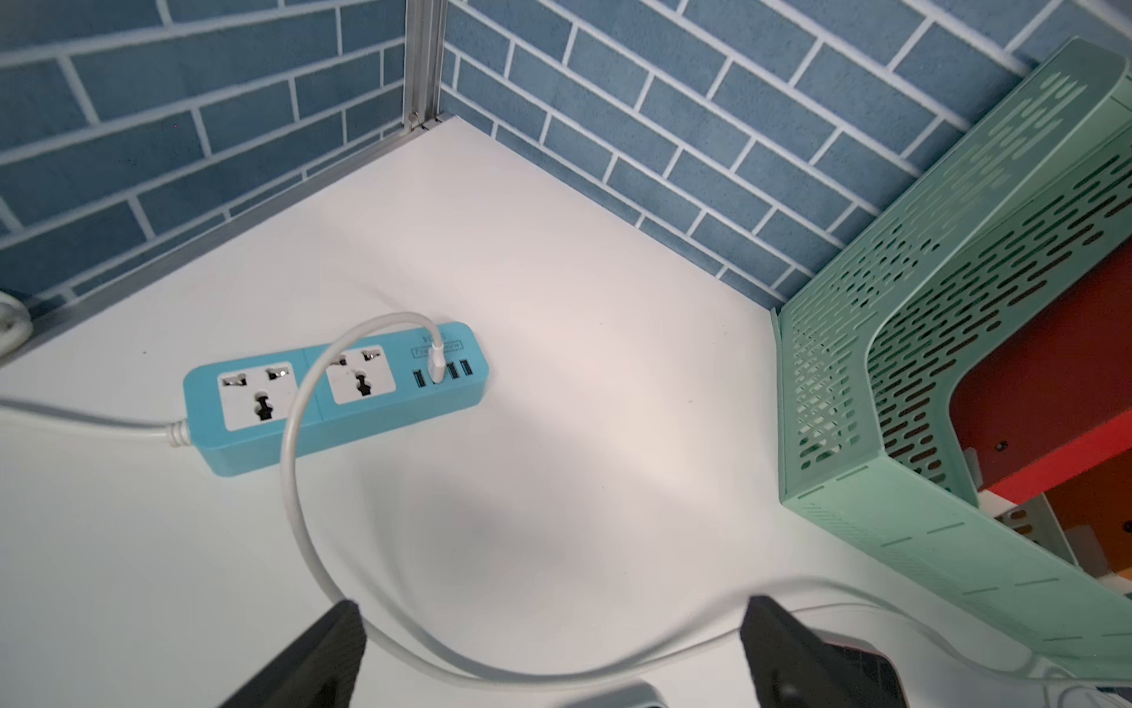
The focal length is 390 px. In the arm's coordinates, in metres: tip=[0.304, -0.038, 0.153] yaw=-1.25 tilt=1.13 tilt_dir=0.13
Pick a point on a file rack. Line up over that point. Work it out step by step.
File rack: at (857, 509)
Spot straight below the gripper: (454, 646)
Offset right in the image: about 0.284 m
Offset up in the image: about 0.083 m
Image right, in the arm's axes = (cos(yaw), sin(yaw)) = (cos(-1.25), sin(-1.25)) = (0.315, -0.949)
Image up, in the arm's axes = (-sin(yaw), cos(yaw)) = (0.949, 0.315)
Move = offset right * image right + offset up * image up = 0.284 * (0.315, -0.949) + 0.083 * (0.949, 0.315) = (0.168, -0.243) m
Goal = tip + move = (0.304, -0.038) + (0.168, -0.243) = (0.472, -0.281) m
Distance to move = sqrt(0.168^2 + (-0.243)^2) = 0.295 m
Lined up before the move (within 0.02 m)? 0.295 >= 0.02, so no
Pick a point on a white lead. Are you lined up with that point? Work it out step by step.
White lead: at (288, 441)
Spot straight below the gripper: (454, 646)
Offset right in the image: about -0.089 m
Offset up in the image: about 0.064 m
Image right, in the arm's axes = (cos(yaw), sin(yaw)) = (cos(-1.25), sin(-1.25)) = (0.315, -0.949)
Image up, in the arm's axes = (-sin(yaw), cos(yaw)) = (0.949, 0.315)
Move = offset right * image right + offset up * image up = -0.089 * (0.315, -0.949) + 0.064 * (0.949, 0.315) = (0.033, 0.105) m
Goal = tip + move = (0.304, -0.038) + (0.033, 0.105) = (0.337, 0.067) m
Distance to move = sqrt(0.033^2 + 0.105^2) = 0.110 m
Lined up (within 0.02 m)? 0.110 >= 0.02, so no
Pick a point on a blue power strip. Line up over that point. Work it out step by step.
Blue power strip: at (391, 423)
Spot straight below the gripper: (454, 646)
Offset right in the image: about -0.054 m
Offset up in the image: about 0.106 m
Image right, in the arm's axes = (cos(yaw), sin(yaw)) = (cos(-1.25), sin(-1.25)) = (0.315, -0.949)
Image up, in the arm's axes = (-sin(yaw), cos(yaw)) = (0.949, 0.315)
Move = offset right * image right + offset up * image up = -0.054 * (0.315, -0.949) + 0.106 * (0.949, 0.315) = (0.084, 0.085) m
Goal = tip + move = (0.304, -0.038) + (0.084, 0.085) = (0.388, 0.047) m
Distance to move = sqrt(0.084^2 + 0.085^2) = 0.120 m
Lined up before the move (within 0.02 m)? 0.120 >= 0.02, so no
